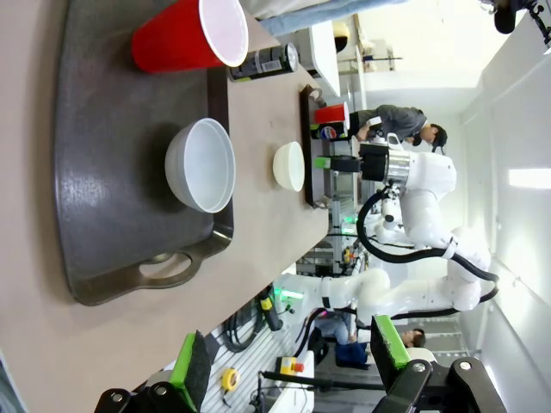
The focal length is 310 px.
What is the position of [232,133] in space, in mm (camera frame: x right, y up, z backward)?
(-73, 133, -522)

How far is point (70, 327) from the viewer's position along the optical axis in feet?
0.743

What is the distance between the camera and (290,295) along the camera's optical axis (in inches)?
42.92

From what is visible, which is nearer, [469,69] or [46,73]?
[46,73]

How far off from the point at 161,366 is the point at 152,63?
0.356 m

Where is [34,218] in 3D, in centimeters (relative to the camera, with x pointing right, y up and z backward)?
(-19.5, -0.6, -20.0)

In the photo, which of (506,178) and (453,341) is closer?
(506,178)

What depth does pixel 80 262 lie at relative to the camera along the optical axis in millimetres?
244

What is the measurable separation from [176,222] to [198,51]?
0.691 feet

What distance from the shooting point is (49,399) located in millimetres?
187

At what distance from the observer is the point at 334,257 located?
260.7cm

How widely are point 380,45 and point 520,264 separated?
3357 millimetres

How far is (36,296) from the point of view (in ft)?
0.646

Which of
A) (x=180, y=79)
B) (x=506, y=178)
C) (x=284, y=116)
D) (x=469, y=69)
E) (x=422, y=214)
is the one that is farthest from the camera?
(x=469, y=69)

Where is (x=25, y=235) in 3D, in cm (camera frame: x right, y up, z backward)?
(-19.8, -1.9, -19.1)

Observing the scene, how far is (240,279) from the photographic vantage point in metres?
0.548

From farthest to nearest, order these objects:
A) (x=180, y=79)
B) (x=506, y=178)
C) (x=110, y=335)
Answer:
(x=506, y=178)
(x=180, y=79)
(x=110, y=335)

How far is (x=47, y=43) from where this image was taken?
0.191m

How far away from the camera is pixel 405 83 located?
12.524 feet

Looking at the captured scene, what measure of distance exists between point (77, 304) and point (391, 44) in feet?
15.200

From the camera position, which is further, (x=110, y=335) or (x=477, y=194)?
(x=477, y=194)

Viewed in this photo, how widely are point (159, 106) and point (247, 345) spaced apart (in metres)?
0.736

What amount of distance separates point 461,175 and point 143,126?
5.003 m
